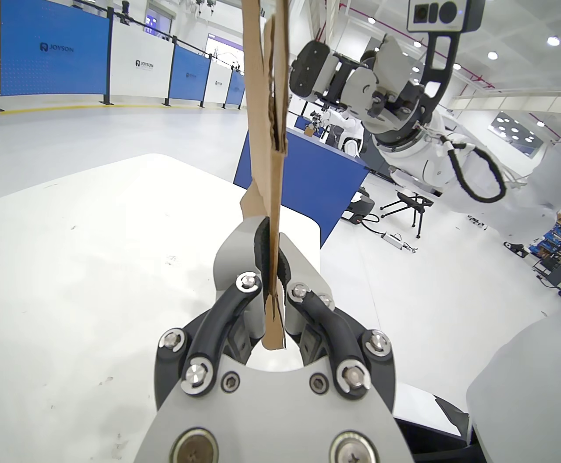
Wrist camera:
Query: What's the depth of the point at [82, 114] in this frame?
Result: 2.26 metres
Query: Please compare the point at [424, 315] and the point at [186, 291] and say which is nearer to the camera.
Result: the point at [186, 291]
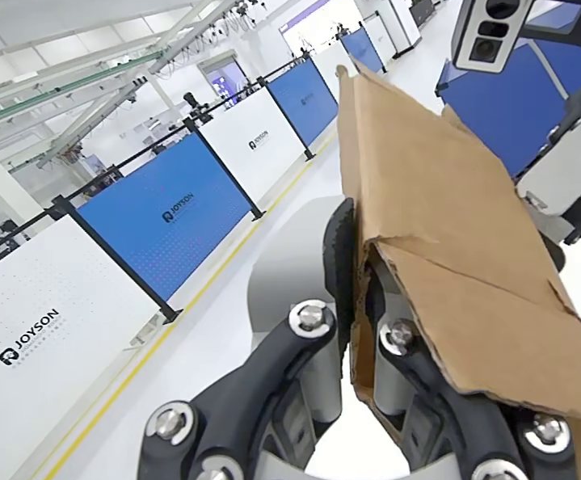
Query: What's the depth of the point at [186, 262] in this frame?
Result: 3.36 metres
Query: Please compare the point at [169, 193] and the point at [202, 71] and say which is nearer to the camera.
Result: the point at [169, 193]
